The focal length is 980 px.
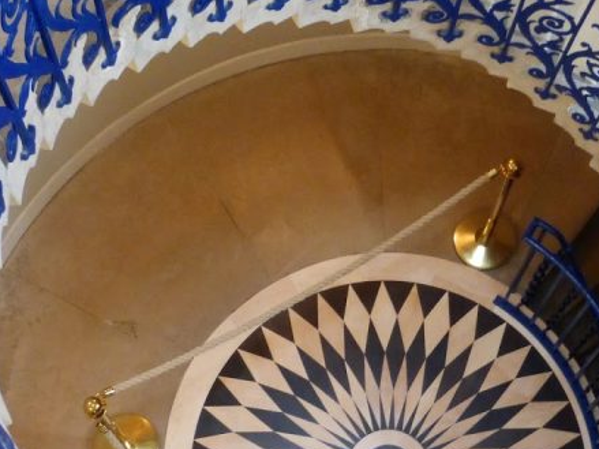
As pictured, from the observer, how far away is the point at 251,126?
675 centimetres

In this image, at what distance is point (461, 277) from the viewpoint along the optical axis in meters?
6.70

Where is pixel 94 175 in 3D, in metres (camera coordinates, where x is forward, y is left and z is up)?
(6.47, 1.36, 0.33)

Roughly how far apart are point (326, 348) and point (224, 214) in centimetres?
112

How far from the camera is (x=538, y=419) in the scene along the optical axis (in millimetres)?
6484

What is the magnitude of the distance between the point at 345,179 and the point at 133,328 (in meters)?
1.75

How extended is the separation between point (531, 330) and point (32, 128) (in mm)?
4074

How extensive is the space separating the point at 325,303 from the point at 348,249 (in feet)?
1.33

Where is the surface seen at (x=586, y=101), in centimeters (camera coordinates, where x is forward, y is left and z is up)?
(476, -140, 60)

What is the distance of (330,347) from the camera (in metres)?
6.52

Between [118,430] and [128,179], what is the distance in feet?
5.37

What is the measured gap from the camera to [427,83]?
700 centimetres

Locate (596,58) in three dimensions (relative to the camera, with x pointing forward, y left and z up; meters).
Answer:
(4.65, -1.42, 0.80)

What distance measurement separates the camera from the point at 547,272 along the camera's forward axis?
21.4 feet

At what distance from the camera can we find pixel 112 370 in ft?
19.8

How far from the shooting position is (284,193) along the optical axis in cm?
661

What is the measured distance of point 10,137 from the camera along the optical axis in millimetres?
3527

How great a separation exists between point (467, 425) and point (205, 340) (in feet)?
5.93
